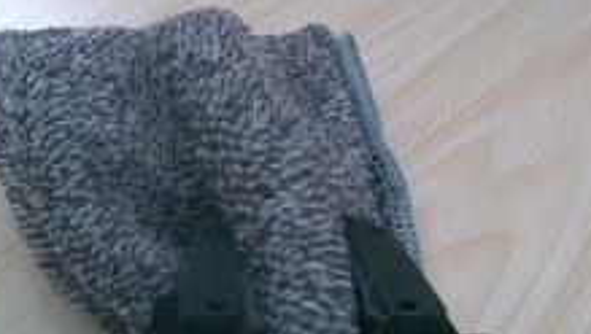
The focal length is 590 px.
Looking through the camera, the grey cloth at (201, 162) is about 98 millimetres away.
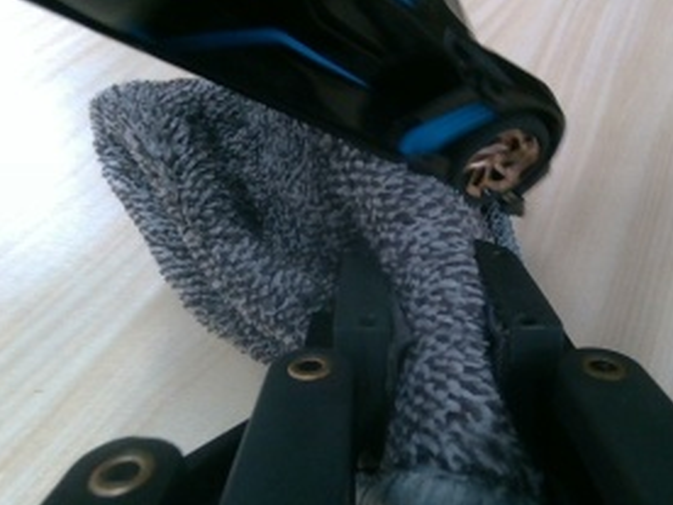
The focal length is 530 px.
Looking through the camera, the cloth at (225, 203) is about 102 millimetres away.
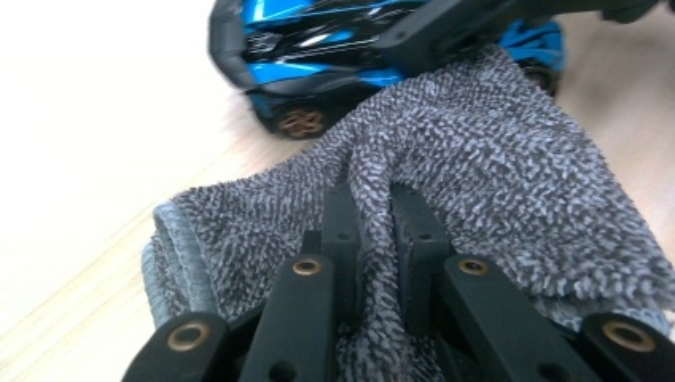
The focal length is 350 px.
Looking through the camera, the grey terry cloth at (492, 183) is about 88 millimetres away.
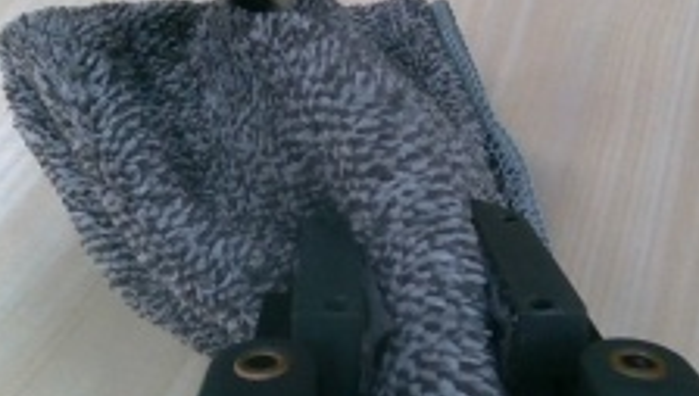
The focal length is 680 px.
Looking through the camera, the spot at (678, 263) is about 169 millimetres away.
